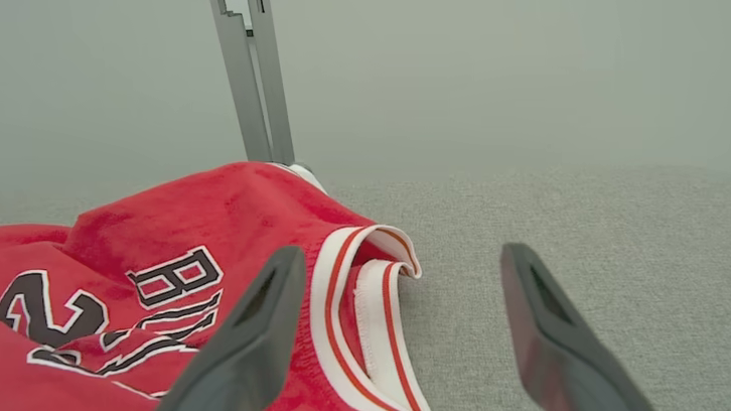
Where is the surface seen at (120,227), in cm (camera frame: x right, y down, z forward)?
(-14.9, 1.3, 30.7)

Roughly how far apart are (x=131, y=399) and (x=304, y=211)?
5.33 inches

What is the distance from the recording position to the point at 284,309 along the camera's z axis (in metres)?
0.090

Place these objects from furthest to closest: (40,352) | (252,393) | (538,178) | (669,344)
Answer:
(538,178)
(669,344)
(40,352)
(252,393)

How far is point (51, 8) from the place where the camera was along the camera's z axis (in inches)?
27.91

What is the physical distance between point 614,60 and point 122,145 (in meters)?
0.762

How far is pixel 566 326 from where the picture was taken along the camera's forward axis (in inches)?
3.19

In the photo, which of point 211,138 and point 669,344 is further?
point 211,138

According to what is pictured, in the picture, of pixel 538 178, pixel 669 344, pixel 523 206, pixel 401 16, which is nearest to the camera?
pixel 669 344

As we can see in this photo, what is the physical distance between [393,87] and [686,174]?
0.415 metres

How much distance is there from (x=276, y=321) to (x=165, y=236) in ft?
0.791

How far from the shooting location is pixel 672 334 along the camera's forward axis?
0.876 ft

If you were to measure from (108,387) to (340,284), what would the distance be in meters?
0.110

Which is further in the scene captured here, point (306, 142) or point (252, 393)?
point (306, 142)

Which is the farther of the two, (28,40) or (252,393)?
(28,40)

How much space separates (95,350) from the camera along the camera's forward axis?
0.255 meters

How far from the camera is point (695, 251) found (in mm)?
332

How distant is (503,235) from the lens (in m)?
0.359

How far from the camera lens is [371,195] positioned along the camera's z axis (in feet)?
1.405

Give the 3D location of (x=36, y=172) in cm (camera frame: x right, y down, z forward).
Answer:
(-54.6, -5.4, 84.0)

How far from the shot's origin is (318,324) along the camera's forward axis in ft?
0.798

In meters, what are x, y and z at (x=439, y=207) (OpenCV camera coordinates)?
(0.061, 0.002, 0.401)

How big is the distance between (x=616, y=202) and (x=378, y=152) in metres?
0.445
